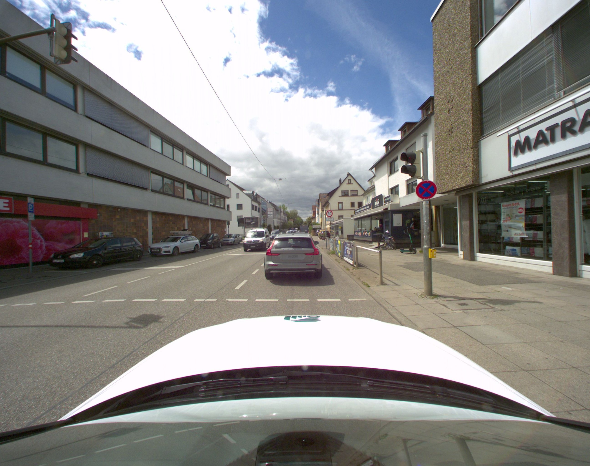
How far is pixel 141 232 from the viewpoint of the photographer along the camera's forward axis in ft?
59.6

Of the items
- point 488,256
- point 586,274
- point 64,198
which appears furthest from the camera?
point 64,198

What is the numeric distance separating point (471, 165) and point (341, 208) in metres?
40.1

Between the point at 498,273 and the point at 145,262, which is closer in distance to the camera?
the point at 498,273

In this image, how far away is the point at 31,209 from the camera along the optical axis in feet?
36.2

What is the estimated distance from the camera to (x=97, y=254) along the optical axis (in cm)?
1088

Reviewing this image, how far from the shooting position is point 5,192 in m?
10.3

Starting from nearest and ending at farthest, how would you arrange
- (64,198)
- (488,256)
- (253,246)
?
(488,256), (64,198), (253,246)

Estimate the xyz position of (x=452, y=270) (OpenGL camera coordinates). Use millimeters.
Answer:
(4935, -1227, -7109)

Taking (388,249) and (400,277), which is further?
(388,249)

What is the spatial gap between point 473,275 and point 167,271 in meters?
10.6

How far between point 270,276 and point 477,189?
8.15m

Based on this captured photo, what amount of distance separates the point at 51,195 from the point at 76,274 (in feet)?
19.4

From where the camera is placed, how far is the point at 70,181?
41.1 ft

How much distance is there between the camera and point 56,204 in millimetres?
12379

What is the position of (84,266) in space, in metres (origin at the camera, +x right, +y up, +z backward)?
(-10.27, -1.65, -10.55)

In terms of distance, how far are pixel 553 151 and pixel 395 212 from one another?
994 cm

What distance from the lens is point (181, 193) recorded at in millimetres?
23850

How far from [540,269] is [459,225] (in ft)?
11.7

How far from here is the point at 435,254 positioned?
434 inches

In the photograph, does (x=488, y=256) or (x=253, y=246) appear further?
(x=253, y=246)

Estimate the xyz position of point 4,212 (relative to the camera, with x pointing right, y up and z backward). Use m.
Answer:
(-13.38, 0.86, -10.04)

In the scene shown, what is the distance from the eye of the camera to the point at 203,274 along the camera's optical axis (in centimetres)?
810
